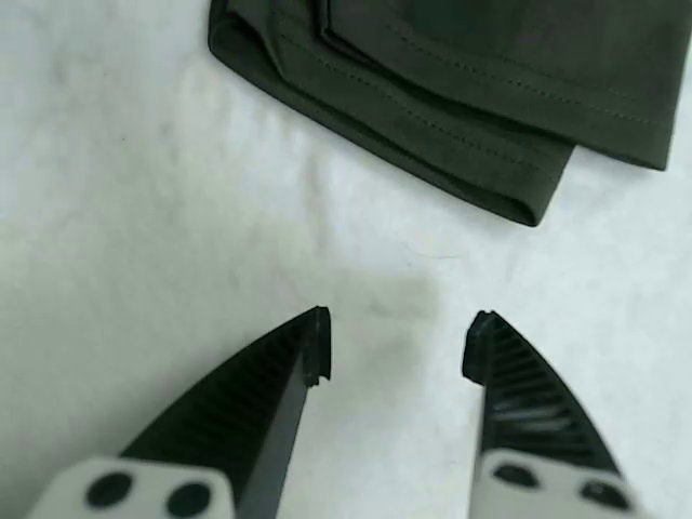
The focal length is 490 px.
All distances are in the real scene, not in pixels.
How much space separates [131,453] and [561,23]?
158 mm

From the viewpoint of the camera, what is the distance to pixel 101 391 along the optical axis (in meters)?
0.139

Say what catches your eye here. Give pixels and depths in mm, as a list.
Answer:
- stitched hem [519,184]: 145 mm
- bare tabletop [131,216]: 147 mm
- dark green shirt [433,97]: 147 mm

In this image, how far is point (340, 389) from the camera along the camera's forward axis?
145 millimetres

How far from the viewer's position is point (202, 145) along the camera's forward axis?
152 mm

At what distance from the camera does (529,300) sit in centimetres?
15.3

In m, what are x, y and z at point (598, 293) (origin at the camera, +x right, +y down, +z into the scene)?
(0.077, 0.011, 0.156)

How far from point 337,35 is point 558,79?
68 mm

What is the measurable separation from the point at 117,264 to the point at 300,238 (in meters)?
0.054

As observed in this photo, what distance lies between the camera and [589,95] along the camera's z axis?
5.85 inches

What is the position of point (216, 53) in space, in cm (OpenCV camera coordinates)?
(-4.3, -6.3, 15.0)

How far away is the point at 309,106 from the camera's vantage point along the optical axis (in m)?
0.149

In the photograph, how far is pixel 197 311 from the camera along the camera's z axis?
14.4 cm

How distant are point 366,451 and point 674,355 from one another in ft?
0.334

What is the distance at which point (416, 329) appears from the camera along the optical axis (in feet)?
0.489
